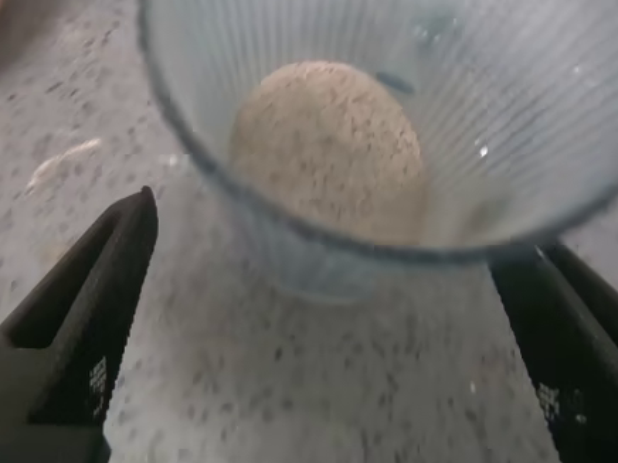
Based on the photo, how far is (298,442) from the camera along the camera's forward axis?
0.15 m

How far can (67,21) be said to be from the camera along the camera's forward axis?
0.19m

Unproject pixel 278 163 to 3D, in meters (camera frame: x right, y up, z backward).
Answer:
(-0.012, 0.026, -0.175)

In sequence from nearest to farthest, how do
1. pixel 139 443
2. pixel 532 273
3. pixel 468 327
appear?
1. pixel 532 273
2. pixel 139 443
3. pixel 468 327

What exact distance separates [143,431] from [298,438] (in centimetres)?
5.1

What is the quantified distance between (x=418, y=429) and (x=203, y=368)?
2.98 inches

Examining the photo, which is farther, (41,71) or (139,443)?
(41,71)

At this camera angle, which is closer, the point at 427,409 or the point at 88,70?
the point at 427,409

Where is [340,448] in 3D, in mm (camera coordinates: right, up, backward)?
(10, -72, -153)

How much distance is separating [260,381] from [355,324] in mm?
39

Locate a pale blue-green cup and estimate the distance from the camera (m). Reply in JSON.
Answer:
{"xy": [399, 115], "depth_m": 0.180}

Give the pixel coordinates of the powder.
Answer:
(325,152)

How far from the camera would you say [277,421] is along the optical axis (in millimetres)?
154

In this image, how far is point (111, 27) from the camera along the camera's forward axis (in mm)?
191

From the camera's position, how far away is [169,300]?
161mm

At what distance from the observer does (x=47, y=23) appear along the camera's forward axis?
18.9 cm

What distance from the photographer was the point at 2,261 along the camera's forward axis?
0.16m

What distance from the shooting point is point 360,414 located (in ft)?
0.51

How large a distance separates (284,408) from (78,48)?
0.544 feet
